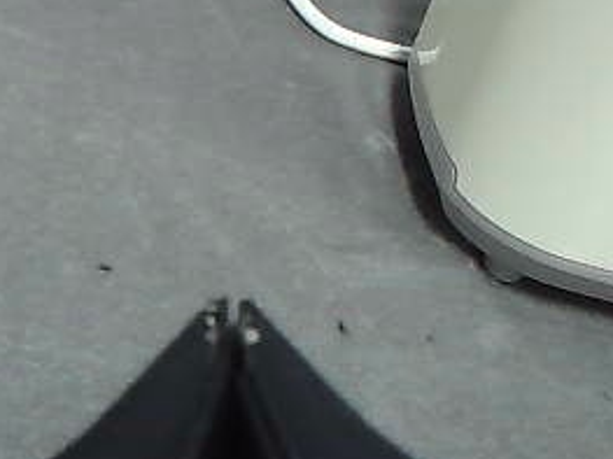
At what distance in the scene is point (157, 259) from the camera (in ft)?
1.069

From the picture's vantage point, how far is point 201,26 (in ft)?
1.467

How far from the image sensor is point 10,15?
41.2 centimetres

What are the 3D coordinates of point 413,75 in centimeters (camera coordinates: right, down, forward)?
(4.2, -6.1, 41.8)

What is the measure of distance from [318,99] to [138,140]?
3.43 inches

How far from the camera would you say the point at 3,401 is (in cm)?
26.9

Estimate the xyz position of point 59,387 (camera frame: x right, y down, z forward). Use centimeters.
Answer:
(-6.4, 4.1, 27.8)

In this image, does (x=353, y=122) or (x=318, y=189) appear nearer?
(x=318, y=189)

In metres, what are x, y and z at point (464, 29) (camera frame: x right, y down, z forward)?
(0.055, -0.070, 0.367)

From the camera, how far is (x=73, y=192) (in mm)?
339

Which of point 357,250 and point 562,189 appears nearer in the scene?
point 562,189

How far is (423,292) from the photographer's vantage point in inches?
13.75

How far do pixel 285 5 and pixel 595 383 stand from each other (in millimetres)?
231

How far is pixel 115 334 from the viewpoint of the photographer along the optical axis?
0.297m

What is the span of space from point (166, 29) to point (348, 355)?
0.184 meters

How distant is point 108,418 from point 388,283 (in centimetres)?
25.3

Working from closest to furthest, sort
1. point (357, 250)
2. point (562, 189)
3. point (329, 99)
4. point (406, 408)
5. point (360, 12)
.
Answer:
point (406, 408) → point (562, 189) → point (357, 250) → point (329, 99) → point (360, 12)

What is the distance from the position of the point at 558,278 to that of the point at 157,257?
128mm

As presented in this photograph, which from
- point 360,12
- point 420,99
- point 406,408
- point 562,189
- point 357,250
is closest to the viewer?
point 406,408

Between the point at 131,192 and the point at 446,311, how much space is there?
109 millimetres

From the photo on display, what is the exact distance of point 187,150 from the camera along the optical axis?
374 millimetres

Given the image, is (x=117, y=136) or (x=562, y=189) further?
(x=117, y=136)

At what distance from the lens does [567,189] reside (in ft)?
1.082
